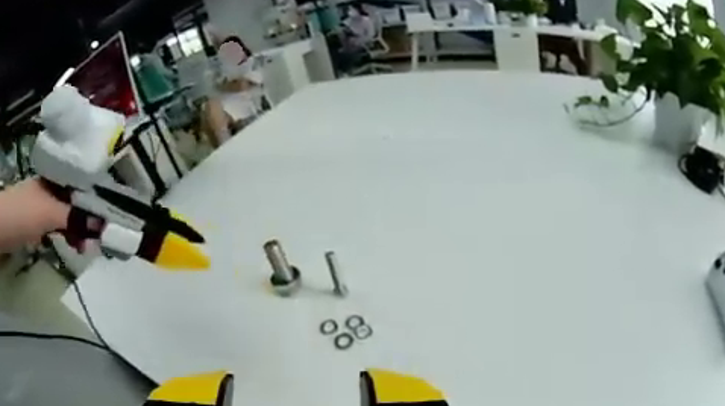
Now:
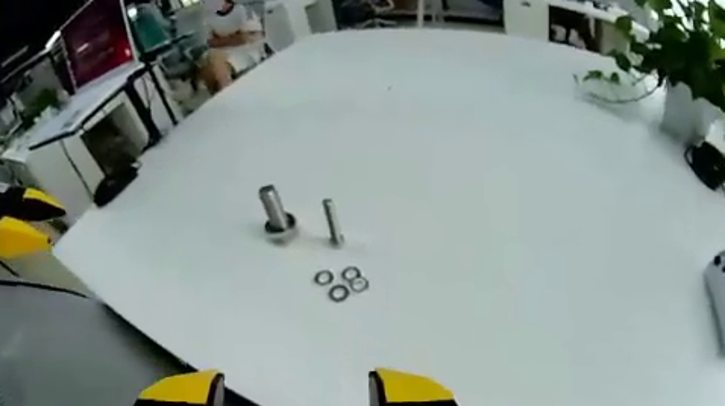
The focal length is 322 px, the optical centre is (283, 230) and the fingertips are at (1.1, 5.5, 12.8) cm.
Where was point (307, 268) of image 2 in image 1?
[312, 319]
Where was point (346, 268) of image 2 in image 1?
[350, 317]
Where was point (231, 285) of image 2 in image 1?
[238, 337]
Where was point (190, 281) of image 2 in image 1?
[198, 332]
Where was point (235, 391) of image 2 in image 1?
out of view
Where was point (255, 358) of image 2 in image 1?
[263, 405]
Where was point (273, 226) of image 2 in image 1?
[278, 279]
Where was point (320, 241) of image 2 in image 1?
[324, 292]
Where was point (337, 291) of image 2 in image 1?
[342, 339]
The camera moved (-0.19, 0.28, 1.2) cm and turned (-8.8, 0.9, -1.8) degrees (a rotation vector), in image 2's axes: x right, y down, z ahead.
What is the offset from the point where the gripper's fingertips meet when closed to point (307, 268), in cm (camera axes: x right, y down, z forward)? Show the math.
Match in image 1: (312, 319)
Lens distortion: small
Corrected for the turn = (312, 319) rotated by (8.8, -0.9, 1.8) degrees = (304, 268)
Shift in x = 304 - 307 = -3 px, too small to triangulate
Estimated depth ~ 32.4 cm
Right of the camera = (x - centre x) * depth / focal length = (307 - 283) * 32.4 / 322 = 2.4 cm
Down from the camera = (y - centre y) * depth / focal length = (268 - 230) * 32.4 / 322 = 3.8 cm
From the fingertips = (right, down, depth) - fingertips = (2.4, 3.8, 32.4) - (1.1, 5.5, 12.8) = (1.3, -1.7, 19.6) cm
Between the fingers? no
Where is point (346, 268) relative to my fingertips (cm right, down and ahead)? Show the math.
Match in image 1: (350, 317)
Lens distortion: small
Corrected for the turn = (350, 317) rotated by (8.8, -0.9, 1.8) degrees = (341, 267)
Shift in x = 341 - 346 = -5 px, too small to triangulate
Estimated depth ~ 30.9 cm
Right of the camera = (x - centre x) * depth / focal length = (346 - 283) * 30.9 / 322 = 6.0 cm
Down from the camera = (y - centre y) * depth / focal length = (268 - 230) * 30.9 / 322 = 3.6 cm
From the fingertips = (right, down, depth) - fingertips = (6.0, 3.6, 30.9) - (1.1, 5.5, 12.8) = (4.9, -1.9, 18.1) cm
Between the fingers? no
